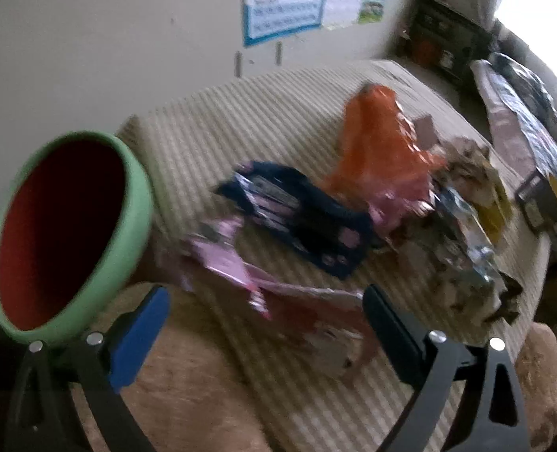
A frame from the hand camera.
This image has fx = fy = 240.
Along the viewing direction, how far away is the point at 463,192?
It's 6.9 inches away.
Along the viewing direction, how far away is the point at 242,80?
It's 12.1 inches away.
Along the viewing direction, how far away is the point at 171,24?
It's 12.0 inches away.
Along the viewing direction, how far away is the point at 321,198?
It's 6.6 inches away.
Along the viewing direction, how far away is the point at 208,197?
It's 8.1 inches away.
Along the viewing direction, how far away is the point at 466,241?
It's 5.3 inches away.
